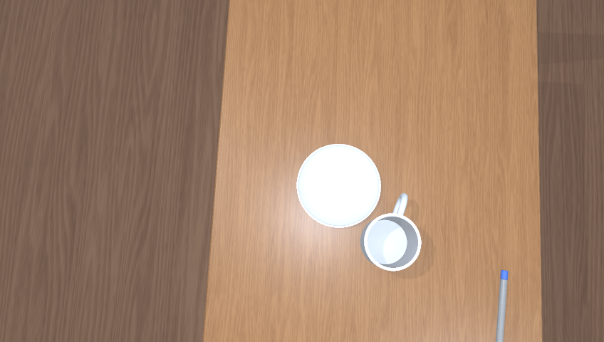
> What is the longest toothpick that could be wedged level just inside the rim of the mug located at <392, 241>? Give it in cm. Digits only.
7
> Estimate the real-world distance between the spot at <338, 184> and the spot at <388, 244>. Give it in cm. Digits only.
12
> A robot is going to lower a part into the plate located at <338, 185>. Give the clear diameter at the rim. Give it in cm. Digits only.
13
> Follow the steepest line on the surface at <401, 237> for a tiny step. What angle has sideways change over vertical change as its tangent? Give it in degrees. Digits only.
89
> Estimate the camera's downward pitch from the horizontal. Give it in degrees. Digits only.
82
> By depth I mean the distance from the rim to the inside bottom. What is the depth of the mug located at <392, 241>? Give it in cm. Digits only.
6
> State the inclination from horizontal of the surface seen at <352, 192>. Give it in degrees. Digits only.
0
